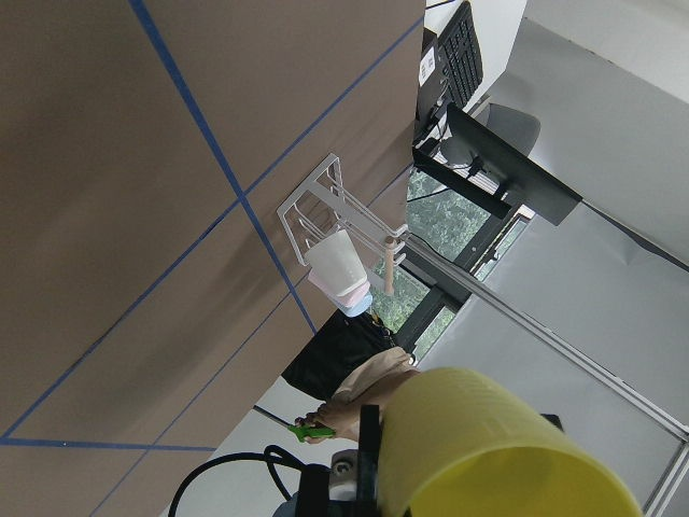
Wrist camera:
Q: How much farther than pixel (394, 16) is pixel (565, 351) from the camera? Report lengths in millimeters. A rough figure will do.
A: 631
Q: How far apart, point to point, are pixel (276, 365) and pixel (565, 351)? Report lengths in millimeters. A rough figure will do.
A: 759
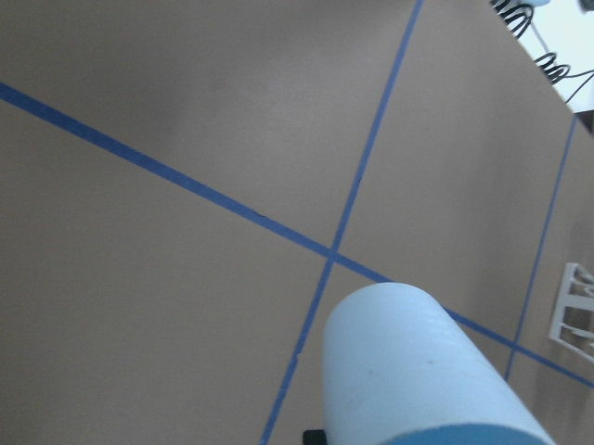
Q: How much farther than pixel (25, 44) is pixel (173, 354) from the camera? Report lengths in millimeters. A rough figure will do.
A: 63
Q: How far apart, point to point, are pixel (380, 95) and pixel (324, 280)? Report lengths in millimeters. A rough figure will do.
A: 211
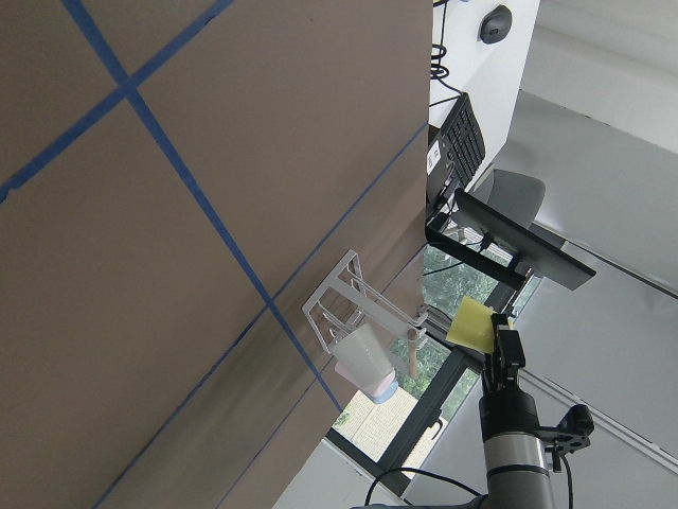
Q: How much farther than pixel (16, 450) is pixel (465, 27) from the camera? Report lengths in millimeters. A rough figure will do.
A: 560
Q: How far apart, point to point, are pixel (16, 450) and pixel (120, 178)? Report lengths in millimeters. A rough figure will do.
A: 266
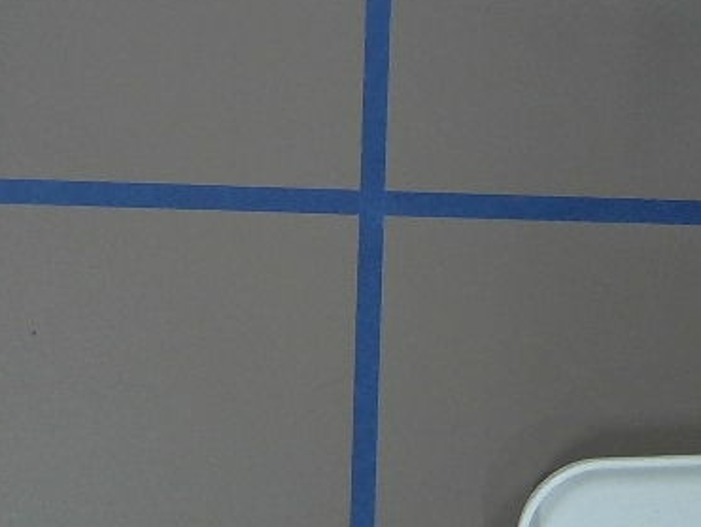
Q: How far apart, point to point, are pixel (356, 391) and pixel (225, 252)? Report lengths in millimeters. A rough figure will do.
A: 77
